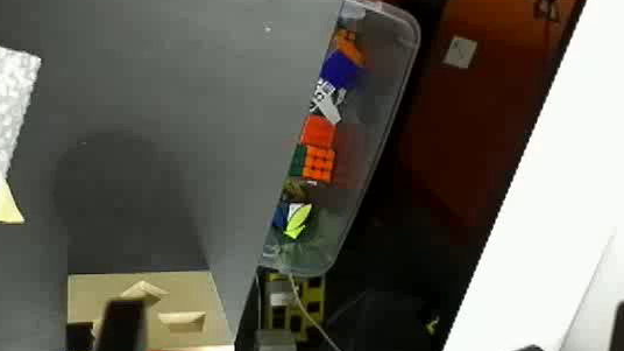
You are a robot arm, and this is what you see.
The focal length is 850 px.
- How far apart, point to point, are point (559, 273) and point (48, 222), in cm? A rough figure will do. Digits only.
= 63
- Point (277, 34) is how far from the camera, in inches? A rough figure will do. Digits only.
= 31
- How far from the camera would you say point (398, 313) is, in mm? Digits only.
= 1838
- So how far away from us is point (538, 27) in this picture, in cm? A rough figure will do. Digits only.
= 168
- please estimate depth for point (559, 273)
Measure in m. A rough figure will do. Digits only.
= 1.08
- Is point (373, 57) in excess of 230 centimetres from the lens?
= no
